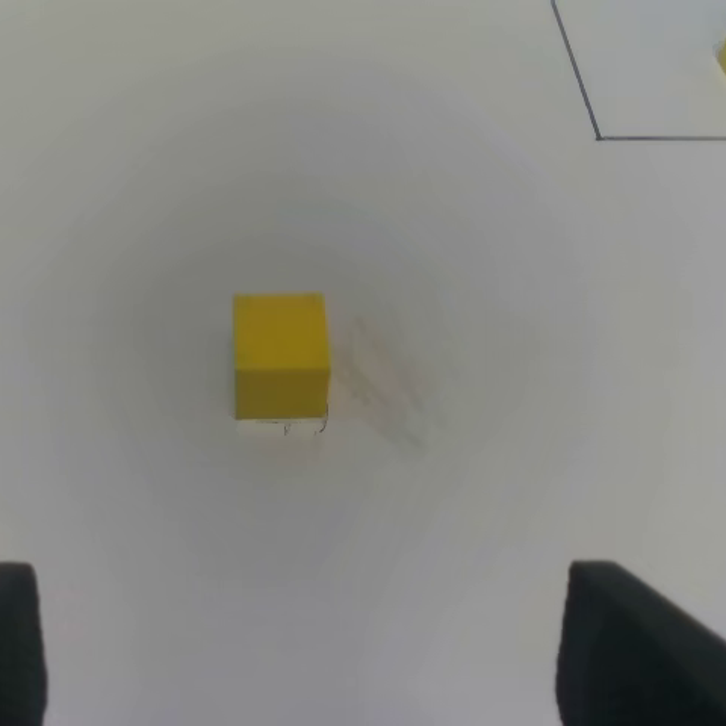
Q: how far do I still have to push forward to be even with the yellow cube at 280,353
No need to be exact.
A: Roughly 24 cm.
